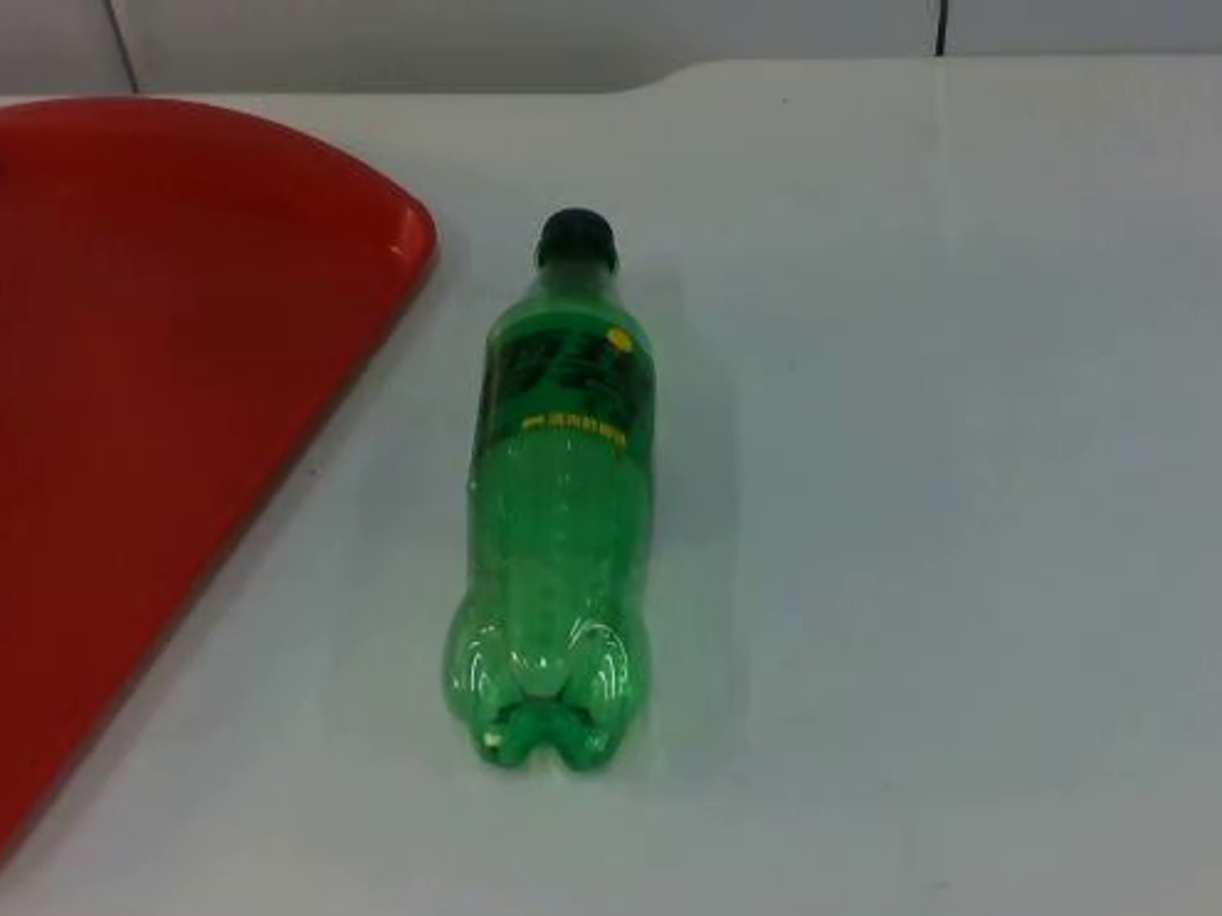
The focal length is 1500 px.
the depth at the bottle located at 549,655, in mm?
440 mm
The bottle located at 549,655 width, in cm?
5.8 cm
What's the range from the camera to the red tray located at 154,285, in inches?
24.7 in
